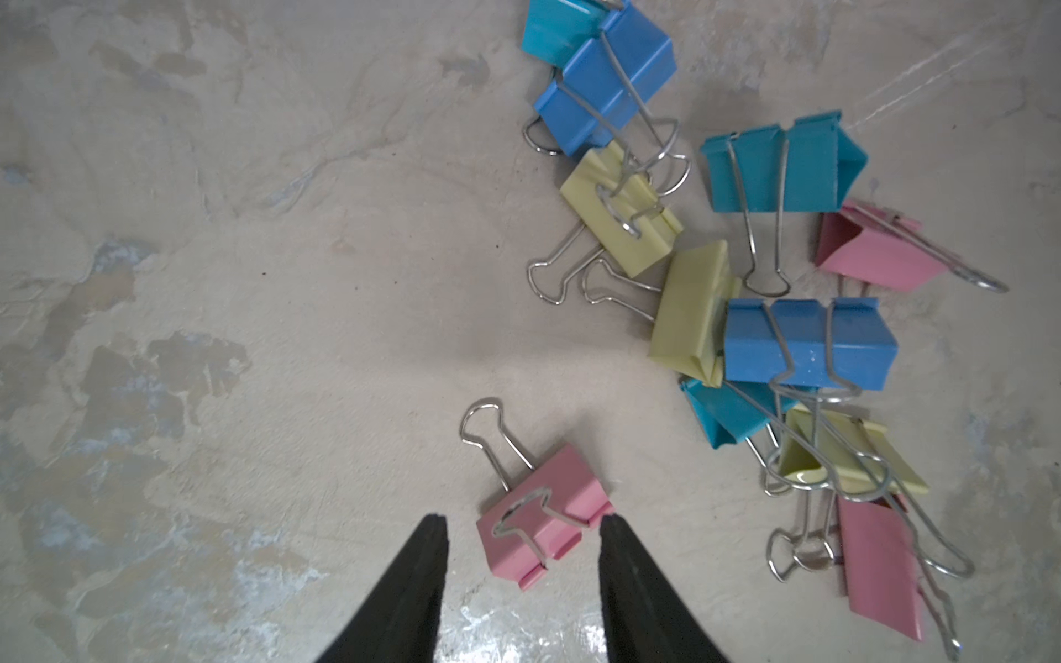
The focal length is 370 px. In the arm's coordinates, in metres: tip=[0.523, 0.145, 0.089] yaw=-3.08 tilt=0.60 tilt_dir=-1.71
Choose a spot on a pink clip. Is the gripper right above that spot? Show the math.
Pink clip: at (542, 511)
Where the gripper would land: (505, 469)
Offset right in the picture ~ 0.014 m
Offset up in the picture ~ -0.011 m
Picture right, in the arm's axes = (cos(yaw), sin(yaw)) = (cos(-3.08), sin(-3.08)) = (-0.998, -0.062)
Picture up, in the arm's axes = (-sin(yaw), cos(yaw)) = (0.062, -0.998)
Move = offset right * picture right + offset up * picture up = 0.014 * (-0.998, -0.062) + (-0.011) * (0.062, -0.998) = (-0.015, 0.010) m
New position = tip + move = (0.523, 0.145) + (-0.015, 0.010) = (0.508, 0.155) m
Length of the move = sqrt((-0.015)**2 + 0.010**2) = 0.018 m
Lined up (within 0.02 m)? 0.018 < 0.02, so yes
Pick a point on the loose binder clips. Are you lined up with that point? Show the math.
Loose binder clips: at (797, 344)
Where the gripper would land: (505, 469)
Offset right in the picture ~ 0.105 m
Offset up in the picture ~ 0.051 m
Picture right, in the arm's axes = (cos(yaw), sin(yaw)) = (cos(-3.08), sin(-3.08)) = (-0.998, -0.062)
Picture up, in the arm's axes = (-sin(yaw), cos(yaw)) = (0.062, -0.998)
Move = offset right * picture right + offset up * picture up = 0.105 * (-0.998, -0.062) + 0.051 * (0.062, -0.998) = (-0.102, -0.057) m
New position = tip + move = (0.523, 0.145) + (-0.102, -0.057) = (0.421, 0.088) m
Length of the move = sqrt((-0.102)**2 + (-0.057)**2) = 0.117 m
Lined up (within 0.02 m)? 0.117 >= 0.02, so no
